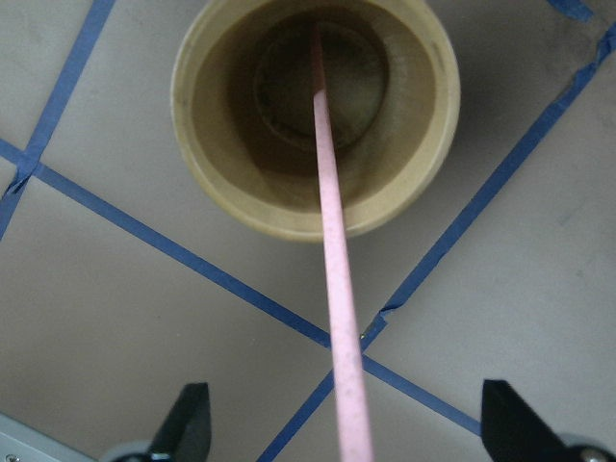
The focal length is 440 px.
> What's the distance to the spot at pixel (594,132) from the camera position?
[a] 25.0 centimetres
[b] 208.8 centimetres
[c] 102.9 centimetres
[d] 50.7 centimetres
[a] 25.0 centimetres
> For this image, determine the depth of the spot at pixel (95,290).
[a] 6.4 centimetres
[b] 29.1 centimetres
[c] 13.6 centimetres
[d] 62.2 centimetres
[b] 29.1 centimetres
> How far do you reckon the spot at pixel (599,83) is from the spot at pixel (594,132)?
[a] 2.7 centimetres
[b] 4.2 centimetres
[a] 2.7 centimetres
